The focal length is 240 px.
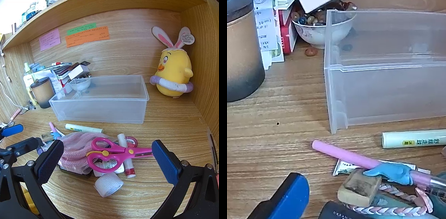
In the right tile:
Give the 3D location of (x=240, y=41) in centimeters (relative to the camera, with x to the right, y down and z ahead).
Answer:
(-11.7, -7.6, 26.0)

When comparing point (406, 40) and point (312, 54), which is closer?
point (406, 40)

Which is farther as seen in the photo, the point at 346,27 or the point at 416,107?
the point at 346,27

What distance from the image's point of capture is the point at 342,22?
1.095ft

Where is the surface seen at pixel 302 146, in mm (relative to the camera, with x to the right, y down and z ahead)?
(-35, 36, 239)

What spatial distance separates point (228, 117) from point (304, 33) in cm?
17.1

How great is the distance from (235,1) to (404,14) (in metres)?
0.237

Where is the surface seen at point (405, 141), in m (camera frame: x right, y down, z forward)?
(0.064, 0.031, 0.219)

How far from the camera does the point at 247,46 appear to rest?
0.273 m

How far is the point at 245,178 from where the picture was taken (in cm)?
21.3

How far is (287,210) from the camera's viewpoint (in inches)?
3.65

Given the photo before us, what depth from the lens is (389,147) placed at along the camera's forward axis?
0.228 meters

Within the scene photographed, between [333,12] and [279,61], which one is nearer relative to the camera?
[333,12]

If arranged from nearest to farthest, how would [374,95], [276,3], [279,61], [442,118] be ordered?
[374,95] → [442,118] → [276,3] → [279,61]

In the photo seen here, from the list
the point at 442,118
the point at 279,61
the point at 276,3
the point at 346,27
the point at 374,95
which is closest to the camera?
the point at 374,95

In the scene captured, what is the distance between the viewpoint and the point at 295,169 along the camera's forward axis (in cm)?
21.8

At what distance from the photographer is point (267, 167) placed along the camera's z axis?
22.2cm

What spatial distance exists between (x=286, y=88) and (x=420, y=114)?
175mm

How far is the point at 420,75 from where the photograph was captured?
0.690 ft

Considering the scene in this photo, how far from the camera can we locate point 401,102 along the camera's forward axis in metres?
0.234

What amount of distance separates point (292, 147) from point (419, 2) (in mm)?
362

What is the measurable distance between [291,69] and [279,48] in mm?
40

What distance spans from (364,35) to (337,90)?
0.163m
